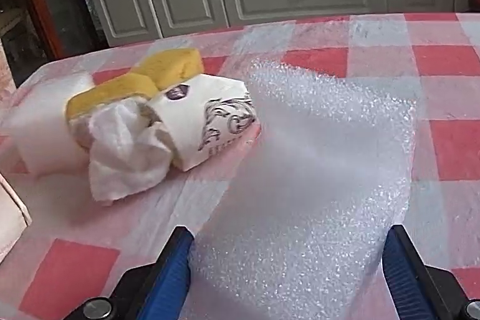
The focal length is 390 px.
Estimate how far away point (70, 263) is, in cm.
19.3
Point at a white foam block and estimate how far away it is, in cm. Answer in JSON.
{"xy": [287, 252], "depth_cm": 10.5}
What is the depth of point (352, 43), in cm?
34.5
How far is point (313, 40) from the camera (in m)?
0.360
